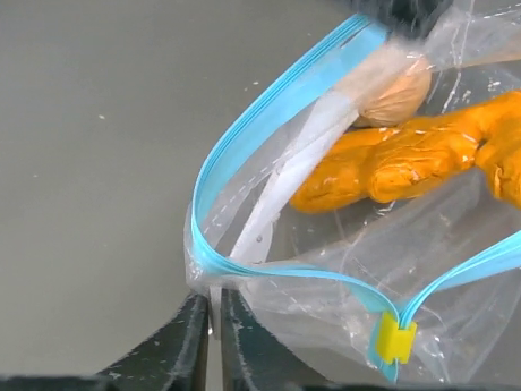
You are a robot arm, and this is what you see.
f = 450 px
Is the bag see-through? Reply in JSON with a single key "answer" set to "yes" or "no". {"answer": "yes"}
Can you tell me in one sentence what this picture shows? A dark gripper holds the edge of a clear plastic zip bag with a blue seal and a yellow slider, with a shiny orange object and a round tan one inside, on a plain grey surface.
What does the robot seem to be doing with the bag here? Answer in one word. Opening
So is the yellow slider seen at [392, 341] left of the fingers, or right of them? right
